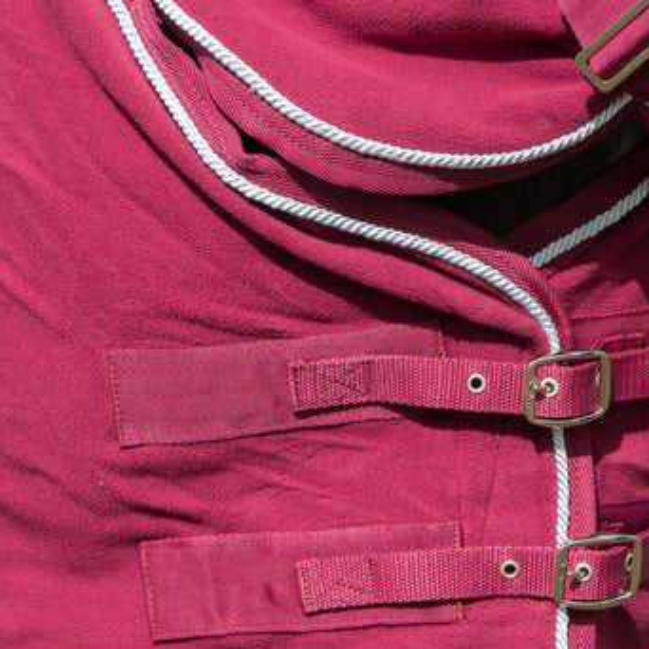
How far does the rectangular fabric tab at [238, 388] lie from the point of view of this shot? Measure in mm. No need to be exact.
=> 1149
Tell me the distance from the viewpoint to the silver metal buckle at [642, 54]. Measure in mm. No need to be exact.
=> 1084
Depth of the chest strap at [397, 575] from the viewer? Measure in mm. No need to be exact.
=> 1161
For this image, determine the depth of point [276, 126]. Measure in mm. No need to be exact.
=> 1116
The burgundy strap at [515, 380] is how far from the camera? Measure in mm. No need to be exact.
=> 1161
